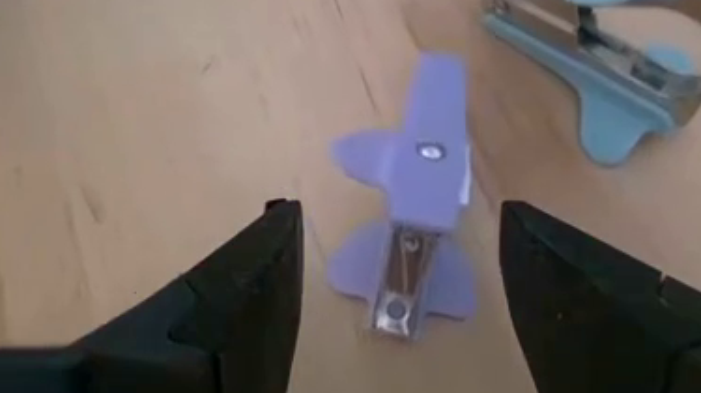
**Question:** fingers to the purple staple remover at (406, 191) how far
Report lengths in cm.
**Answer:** Distance is 1.8 centimeters.

